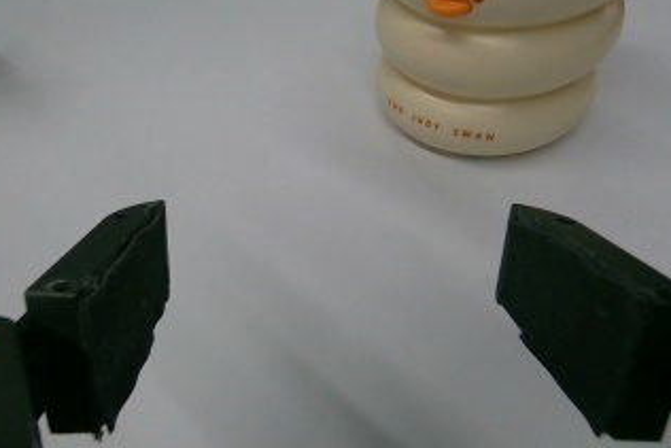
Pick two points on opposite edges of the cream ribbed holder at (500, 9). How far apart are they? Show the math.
True size ≈ 9.0 cm
Edge pixels: (383, 46), (612, 46)
Size in pixels = 612 − 383 = 229 px
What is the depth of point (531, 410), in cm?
14.1
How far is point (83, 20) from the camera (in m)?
0.399
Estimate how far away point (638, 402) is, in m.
0.067
